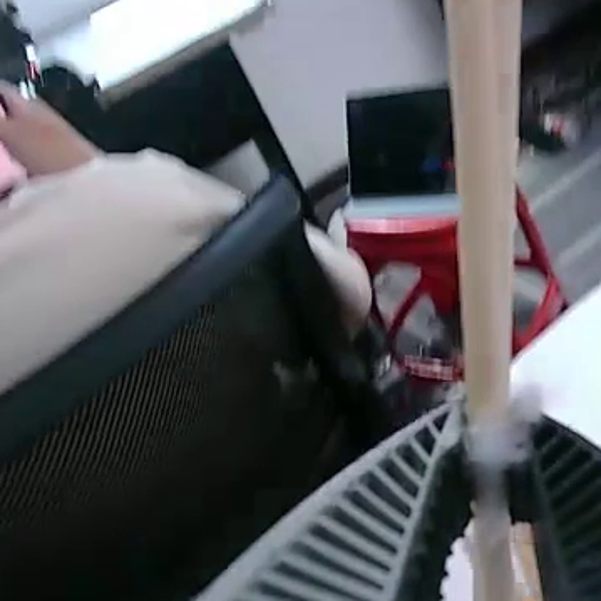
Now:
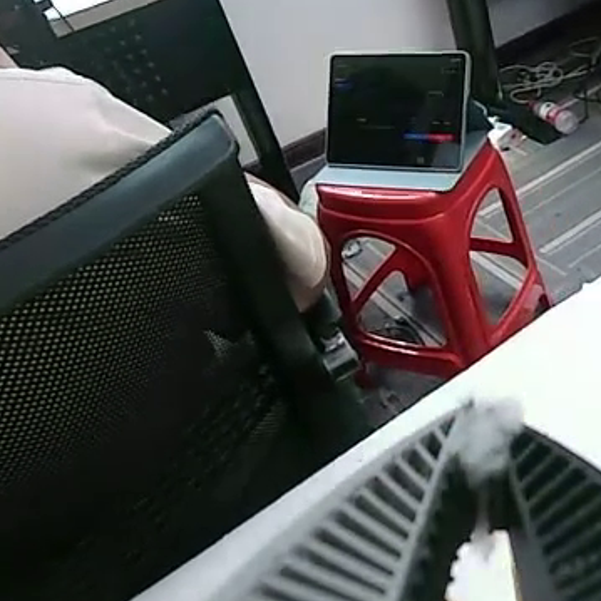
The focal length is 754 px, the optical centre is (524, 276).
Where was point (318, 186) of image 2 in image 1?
[347, 222]
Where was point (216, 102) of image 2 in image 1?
[242, 148]
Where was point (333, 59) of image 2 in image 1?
[350, 102]
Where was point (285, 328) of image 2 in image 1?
[340, 357]
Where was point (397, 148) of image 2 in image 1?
[415, 177]
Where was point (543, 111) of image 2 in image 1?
[548, 124]
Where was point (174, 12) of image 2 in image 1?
[195, 72]
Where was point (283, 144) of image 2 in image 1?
[305, 182]
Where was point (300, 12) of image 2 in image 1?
[308, 56]
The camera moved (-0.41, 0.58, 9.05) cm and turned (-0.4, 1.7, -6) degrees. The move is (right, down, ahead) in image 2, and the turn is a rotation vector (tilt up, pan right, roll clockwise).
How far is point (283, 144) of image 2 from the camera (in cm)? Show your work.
Match in image 1: (305, 182)
Lens distortion: small
With the camera's turn undone = (305, 182) rotated by (0.4, -1.7, 6) degrees = (292, 152)
Disparity in x = 292 − 283 = 9 px, too small to triangulate
Depth by eye ≈ 226.3 cm
